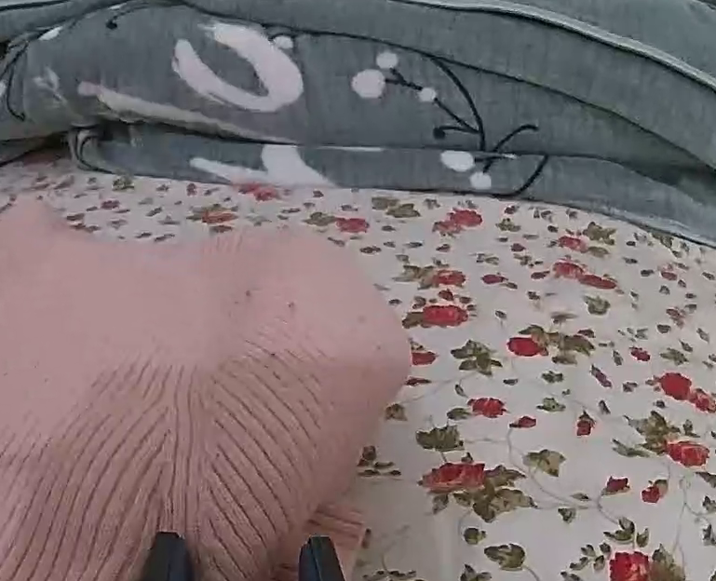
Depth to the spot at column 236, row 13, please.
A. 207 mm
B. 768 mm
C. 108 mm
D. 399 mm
D
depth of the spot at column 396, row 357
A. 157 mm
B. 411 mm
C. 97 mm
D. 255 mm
A
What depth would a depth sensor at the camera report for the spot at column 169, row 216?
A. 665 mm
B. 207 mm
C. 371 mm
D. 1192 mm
C
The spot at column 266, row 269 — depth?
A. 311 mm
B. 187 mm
B
